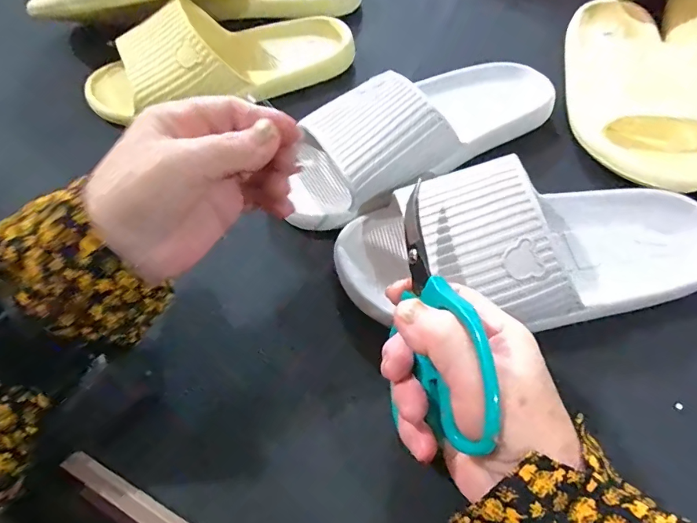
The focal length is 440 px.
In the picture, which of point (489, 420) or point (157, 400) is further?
point (157, 400)

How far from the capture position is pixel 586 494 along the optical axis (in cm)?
17.6

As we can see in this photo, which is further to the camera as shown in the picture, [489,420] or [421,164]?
[421,164]

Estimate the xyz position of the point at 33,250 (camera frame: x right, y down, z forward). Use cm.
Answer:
(-14.1, -0.5, 19.5)

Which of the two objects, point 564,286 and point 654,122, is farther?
point 654,122

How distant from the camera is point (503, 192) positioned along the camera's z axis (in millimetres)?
265

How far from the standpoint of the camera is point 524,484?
0.571 feet

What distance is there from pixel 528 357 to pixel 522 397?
1.01 inches

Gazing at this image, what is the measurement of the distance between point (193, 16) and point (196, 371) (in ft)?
1.032

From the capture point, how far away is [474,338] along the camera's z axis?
7.65 inches

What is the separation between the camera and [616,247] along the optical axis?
0.307m

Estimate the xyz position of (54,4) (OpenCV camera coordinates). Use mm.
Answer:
(-261, -228, 387)

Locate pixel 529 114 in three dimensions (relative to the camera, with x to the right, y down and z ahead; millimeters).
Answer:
(155, -125, 372)

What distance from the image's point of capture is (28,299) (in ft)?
0.667

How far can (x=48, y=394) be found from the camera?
233 millimetres

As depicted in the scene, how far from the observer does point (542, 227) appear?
25.3cm

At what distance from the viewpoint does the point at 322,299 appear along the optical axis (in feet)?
1.006

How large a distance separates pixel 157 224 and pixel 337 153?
147 millimetres

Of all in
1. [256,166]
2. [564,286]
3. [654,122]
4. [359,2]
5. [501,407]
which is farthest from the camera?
[359,2]

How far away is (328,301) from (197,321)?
0.088m

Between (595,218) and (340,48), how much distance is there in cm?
27.6

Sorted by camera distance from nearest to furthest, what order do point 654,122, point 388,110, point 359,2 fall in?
point 388,110, point 654,122, point 359,2

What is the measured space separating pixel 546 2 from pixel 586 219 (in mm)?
366
